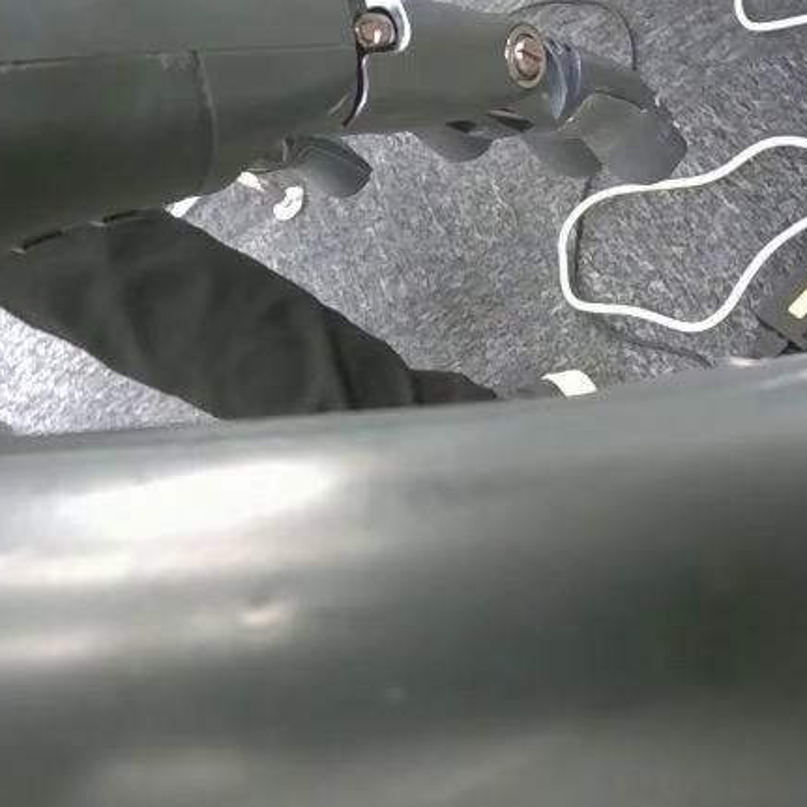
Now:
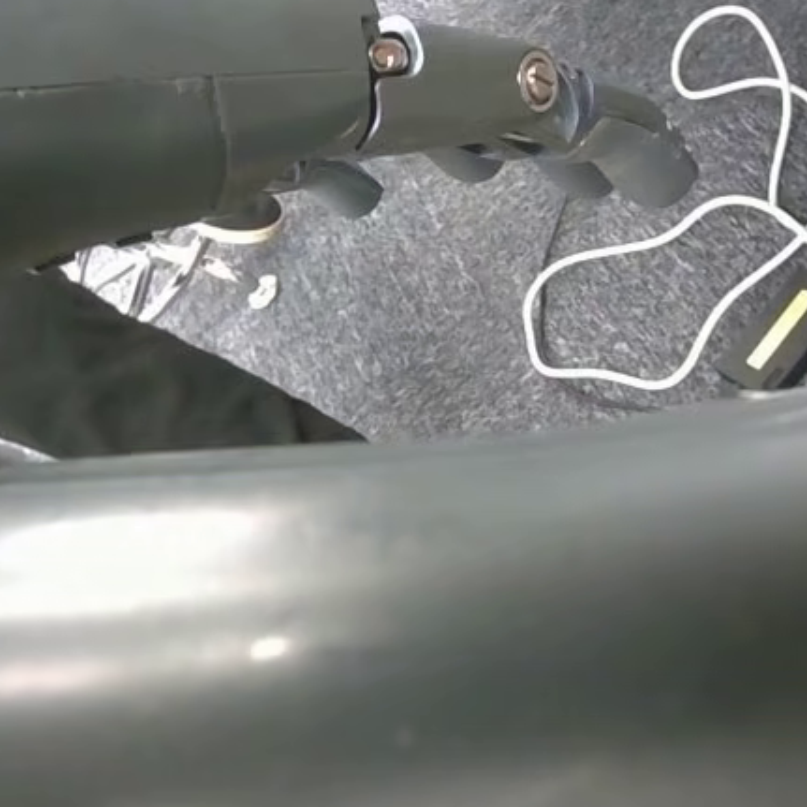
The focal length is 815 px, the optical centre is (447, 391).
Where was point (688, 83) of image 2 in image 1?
[750, 13]
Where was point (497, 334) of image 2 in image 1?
[528, 263]
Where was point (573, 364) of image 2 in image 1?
[606, 299]
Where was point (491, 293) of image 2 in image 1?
[526, 220]
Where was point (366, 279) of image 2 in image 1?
[396, 198]
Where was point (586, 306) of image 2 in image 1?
[624, 241]
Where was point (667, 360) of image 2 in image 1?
[704, 302]
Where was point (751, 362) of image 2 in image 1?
[793, 310]
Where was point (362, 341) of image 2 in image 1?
[388, 261]
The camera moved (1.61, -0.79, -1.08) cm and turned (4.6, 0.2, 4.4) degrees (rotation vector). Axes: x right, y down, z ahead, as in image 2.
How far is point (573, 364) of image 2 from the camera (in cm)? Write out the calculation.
In image 1: (606, 299)
Lens distortion: small
Without the rotation = (606, 299) rotated by (-4.6, -0.2, -4.4) degrees = (597, 353)
Disparity in x = 597 - 573 = 24 px
Pixels from centre = 597 - 447 = 150 px
Depth = (focal length * move right - pixels from centre * move ahead) / disparity = (815 * 1.61 - 150 * (-1.08)) / 24 = (1312.15 - (-162)) / 24 = 1474.15 / 24 = 61.4 cm
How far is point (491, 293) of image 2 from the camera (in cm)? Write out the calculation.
In image 1: (526, 220)
Lens distortion: small
Without the rotation = (526, 220) rotated by (-4.6, -0.2, -4.4) degrees = (511, 282)
Disparity in x = 511 - 491 = 20 px
Pixels from centre = 511 - 447 = 64 px
Depth = (focal length * move right - pixels from centre * move ahead) / disparity = (815 * 1.61 - 64 * (-1.08)) / 20 = (1312.15 - (-69.12)) / 20 = 1381.27 / 20 = 69.1 cm
